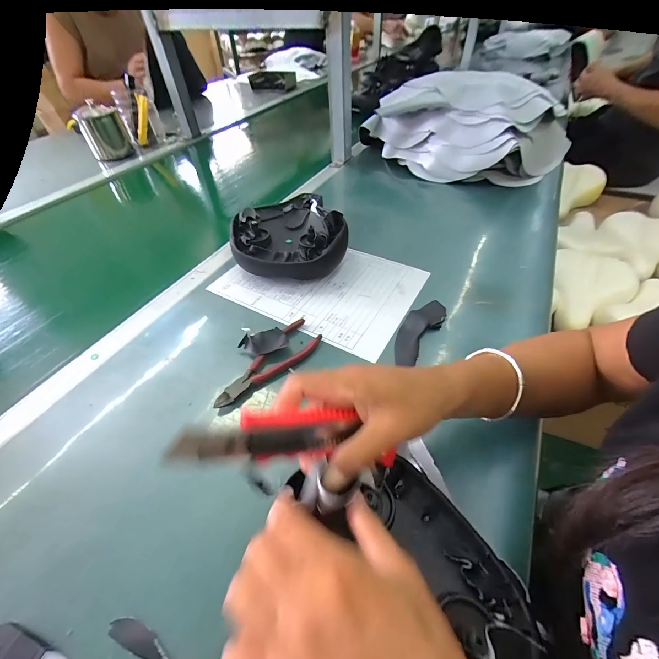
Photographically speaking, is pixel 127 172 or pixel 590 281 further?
pixel 127 172

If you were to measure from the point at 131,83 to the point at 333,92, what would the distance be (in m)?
0.650

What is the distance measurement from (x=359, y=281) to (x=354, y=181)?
443 mm

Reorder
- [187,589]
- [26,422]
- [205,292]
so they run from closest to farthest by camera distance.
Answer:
[187,589]
[26,422]
[205,292]

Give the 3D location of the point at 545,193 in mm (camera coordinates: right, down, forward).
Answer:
(532, -335, 782)

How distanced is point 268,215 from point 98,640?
1.750ft

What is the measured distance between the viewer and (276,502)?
0.187m

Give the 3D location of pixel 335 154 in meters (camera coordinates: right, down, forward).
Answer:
(0.015, -0.469, 0.852)

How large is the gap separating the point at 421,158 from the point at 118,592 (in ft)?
2.907

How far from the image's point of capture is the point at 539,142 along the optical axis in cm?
73.4

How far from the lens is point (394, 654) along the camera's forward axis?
0.427ft

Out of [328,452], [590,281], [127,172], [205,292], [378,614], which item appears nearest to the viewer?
[378,614]

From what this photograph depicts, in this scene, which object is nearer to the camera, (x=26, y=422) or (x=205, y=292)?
(x=26, y=422)

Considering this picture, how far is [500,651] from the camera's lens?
0.627ft

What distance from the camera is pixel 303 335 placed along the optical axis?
1.411 ft

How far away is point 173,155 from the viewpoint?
3.602ft

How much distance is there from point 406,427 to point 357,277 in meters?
0.342

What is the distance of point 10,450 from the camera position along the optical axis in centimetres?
33.5

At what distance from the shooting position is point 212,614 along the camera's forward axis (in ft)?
0.775

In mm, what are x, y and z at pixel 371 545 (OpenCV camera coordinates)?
(23, 121, 177)

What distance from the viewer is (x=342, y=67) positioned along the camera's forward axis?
0.690 m

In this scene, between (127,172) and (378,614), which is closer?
(378,614)

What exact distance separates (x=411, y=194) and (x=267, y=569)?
0.825m
